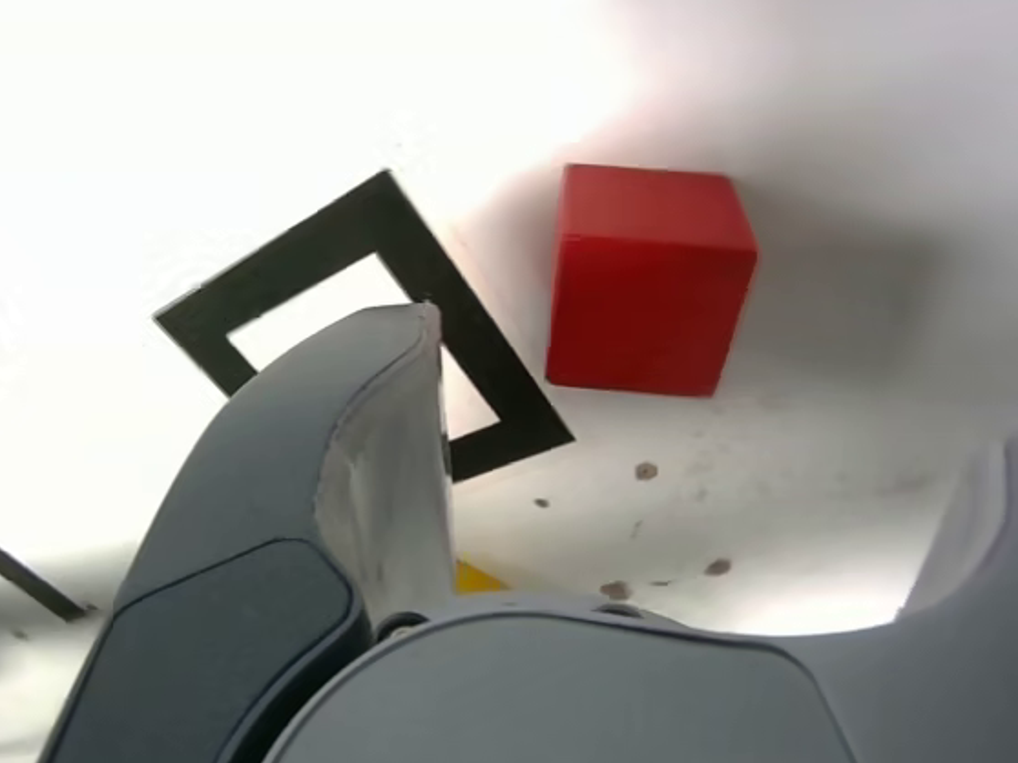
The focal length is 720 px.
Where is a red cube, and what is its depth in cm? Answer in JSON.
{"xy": [655, 247], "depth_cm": 14.7}
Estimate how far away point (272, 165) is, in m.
0.193
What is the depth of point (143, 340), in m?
0.238
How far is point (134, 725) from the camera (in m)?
0.061
